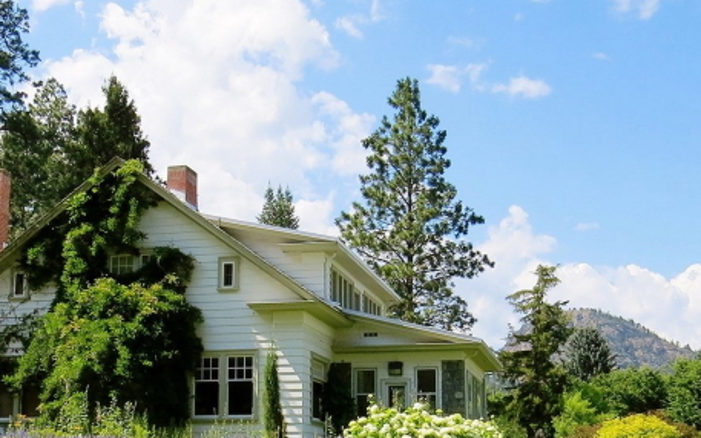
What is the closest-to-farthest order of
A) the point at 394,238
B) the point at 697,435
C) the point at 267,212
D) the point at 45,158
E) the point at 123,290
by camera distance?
the point at 123,290, the point at 697,435, the point at 45,158, the point at 394,238, the point at 267,212

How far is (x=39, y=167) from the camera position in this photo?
146 ft

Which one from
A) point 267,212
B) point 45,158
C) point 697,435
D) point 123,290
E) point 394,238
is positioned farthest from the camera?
point 267,212

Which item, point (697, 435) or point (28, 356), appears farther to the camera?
point (697, 435)

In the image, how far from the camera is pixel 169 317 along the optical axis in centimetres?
2686

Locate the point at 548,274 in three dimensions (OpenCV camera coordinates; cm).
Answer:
(837, 239, 4408)

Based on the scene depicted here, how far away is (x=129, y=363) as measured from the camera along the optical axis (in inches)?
1012

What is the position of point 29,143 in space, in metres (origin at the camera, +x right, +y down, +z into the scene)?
(-13.83, -3.27, 43.42)

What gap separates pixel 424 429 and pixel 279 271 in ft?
20.1

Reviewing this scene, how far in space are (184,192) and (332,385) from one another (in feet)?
24.6

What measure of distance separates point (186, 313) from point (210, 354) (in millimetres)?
1401

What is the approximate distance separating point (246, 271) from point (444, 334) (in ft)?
19.6

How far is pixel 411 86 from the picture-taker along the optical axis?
5475 centimetres

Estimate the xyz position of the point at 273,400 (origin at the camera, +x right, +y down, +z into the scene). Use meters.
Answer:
(-2.05, 4.81, 26.95)

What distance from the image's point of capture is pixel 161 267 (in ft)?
91.0

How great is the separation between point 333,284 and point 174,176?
235 inches

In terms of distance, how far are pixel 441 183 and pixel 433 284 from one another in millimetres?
5309

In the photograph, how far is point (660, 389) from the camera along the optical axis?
49.0 meters

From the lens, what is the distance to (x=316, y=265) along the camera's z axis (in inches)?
1173

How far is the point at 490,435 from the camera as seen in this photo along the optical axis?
79.5 feet

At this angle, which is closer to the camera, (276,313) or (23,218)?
(276,313)

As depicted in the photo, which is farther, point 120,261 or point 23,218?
point 23,218

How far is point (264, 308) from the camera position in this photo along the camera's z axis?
27.3 m
